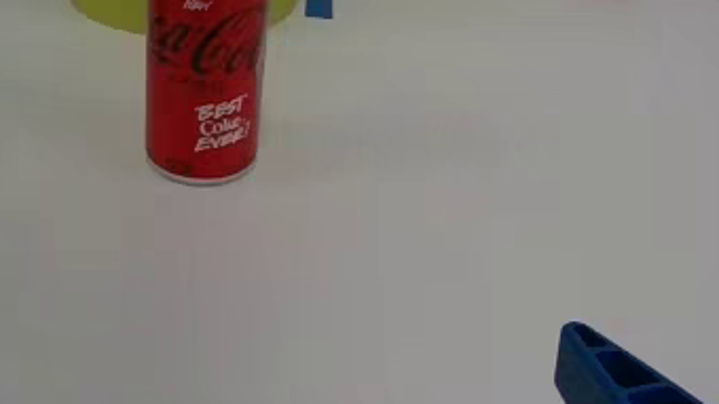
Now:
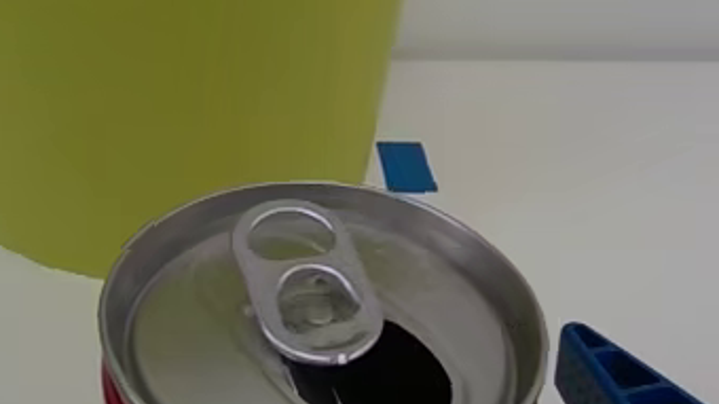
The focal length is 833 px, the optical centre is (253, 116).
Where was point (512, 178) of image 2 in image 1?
[379, 18]
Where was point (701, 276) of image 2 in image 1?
[460, 63]
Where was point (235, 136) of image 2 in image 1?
out of view
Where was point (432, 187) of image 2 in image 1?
[330, 17]
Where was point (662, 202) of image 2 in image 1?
[460, 35]
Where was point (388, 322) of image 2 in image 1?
out of view
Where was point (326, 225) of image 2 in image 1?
out of view
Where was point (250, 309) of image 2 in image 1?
out of view
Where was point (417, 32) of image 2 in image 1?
out of view
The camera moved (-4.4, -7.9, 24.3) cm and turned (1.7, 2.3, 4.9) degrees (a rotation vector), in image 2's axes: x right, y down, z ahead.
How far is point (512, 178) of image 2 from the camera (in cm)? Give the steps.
Match in image 1: (379, 18)
Lens distortion: small
With the camera's turn undone = (379, 18) rotated by (-1.7, -2.3, -4.9) degrees = (337, 34)
Parallax in x = 337 - 512 = -175 px
Pixels from centre = 337 - 253 = 84 px
Depth = (focal length × move right - pixels from centre × move ahead) / parallax = (833 × (-4.4) - 84 × 24.3) / (-175) = (-3665.2 - 2041.2) / (-175) = -5706.4 / (-175) = 32.6 cm
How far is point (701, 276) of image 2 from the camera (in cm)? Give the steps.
Match in image 1: (460, 63)
Lens distortion: small
With the camera's turn undone = (460, 63) rotated by (-1.7, -2.3, -4.9) degrees = (420, 72)
Parallax in x = 420 - 701 = -281 px
Pixels from centre = 420 - 253 = 167 px
Depth = (focal length × move right - pixels from centre × move ahead) / parallax = (833 × (-4.4) - 167 × 24.3) / (-281) = (-3665.2 - 4058.1) / (-281) = -7723.3 / (-281) = 27.5 cm
